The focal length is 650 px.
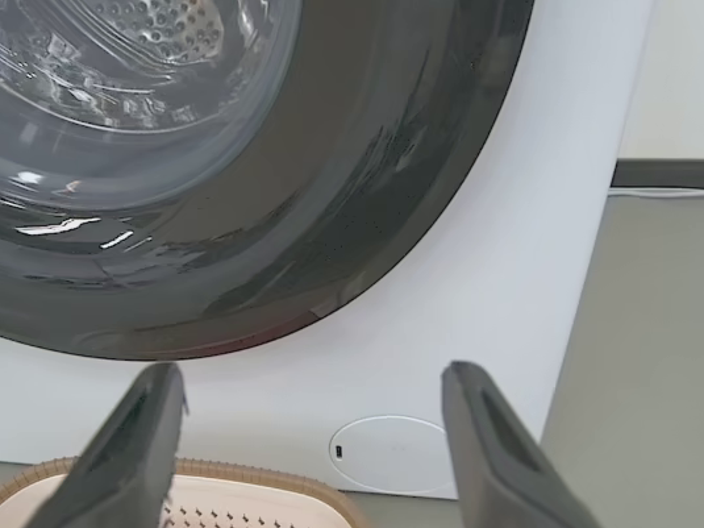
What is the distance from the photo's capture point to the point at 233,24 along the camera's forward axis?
33.8 cm

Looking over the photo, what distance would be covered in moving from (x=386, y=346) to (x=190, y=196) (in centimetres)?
17.6

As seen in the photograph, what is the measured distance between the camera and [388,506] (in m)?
0.581

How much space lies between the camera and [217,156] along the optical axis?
1.140ft

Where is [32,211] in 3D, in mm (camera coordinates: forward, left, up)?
(384, 196, 32)

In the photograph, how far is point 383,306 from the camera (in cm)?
42.7

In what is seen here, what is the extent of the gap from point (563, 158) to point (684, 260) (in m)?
0.535

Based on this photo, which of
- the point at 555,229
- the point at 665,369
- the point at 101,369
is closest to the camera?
the point at 555,229

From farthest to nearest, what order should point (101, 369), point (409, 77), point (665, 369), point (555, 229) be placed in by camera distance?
1. point (665, 369)
2. point (101, 369)
3. point (555, 229)
4. point (409, 77)

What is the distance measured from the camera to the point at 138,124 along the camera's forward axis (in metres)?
0.374

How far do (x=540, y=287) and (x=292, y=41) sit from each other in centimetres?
21.3

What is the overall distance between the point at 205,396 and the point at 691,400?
0.474 metres

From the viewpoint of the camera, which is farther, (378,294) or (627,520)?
(627,520)

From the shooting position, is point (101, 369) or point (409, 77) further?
point (101, 369)

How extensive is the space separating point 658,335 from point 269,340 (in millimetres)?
489

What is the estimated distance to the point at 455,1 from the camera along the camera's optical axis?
26.5 cm

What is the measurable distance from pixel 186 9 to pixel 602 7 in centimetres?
21.0

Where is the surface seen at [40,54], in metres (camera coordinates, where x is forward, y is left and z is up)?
(0.371, 0.185, 0.124)

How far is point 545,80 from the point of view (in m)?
0.319

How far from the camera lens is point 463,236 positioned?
38.2cm

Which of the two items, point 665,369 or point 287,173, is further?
point 665,369

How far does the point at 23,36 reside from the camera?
0.367 metres

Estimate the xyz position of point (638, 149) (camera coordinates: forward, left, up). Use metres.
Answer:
(0.862, -0.368, 0.146)
